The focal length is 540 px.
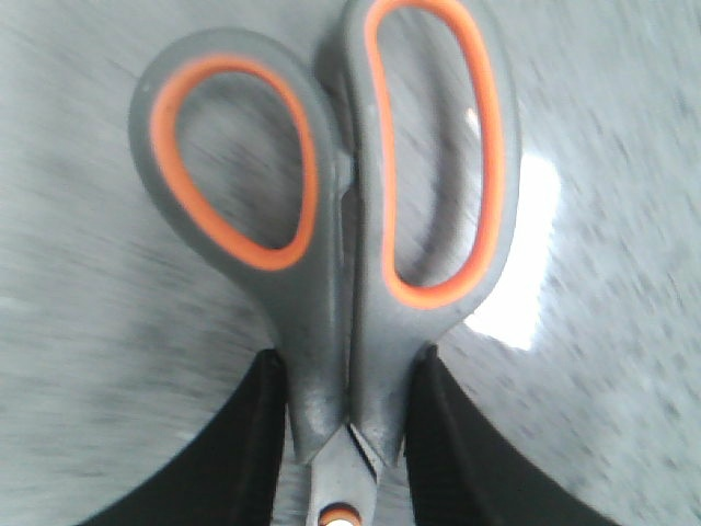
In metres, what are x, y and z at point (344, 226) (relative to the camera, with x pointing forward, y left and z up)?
(0.139, 0.002, 0.004)

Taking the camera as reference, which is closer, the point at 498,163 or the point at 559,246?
the point at 498,163

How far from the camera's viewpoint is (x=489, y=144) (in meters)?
0.121

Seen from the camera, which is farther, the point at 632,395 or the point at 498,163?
the point at 632,395

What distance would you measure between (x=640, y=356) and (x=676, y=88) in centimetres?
7.2

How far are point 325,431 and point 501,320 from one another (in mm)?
63

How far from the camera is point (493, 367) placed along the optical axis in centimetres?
15.0

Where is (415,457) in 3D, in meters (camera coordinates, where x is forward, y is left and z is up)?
(0.102, -0.012, -0.040)

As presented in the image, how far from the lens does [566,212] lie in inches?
5.77

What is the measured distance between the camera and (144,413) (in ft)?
0.519

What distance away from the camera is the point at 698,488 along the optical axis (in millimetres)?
148

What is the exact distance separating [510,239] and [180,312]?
0.094 m

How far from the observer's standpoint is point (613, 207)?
14.6cm

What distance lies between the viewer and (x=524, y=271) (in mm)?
148

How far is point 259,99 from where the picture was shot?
0.497 ft

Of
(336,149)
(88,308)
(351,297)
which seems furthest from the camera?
(88,308)

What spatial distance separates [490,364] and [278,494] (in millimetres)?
76
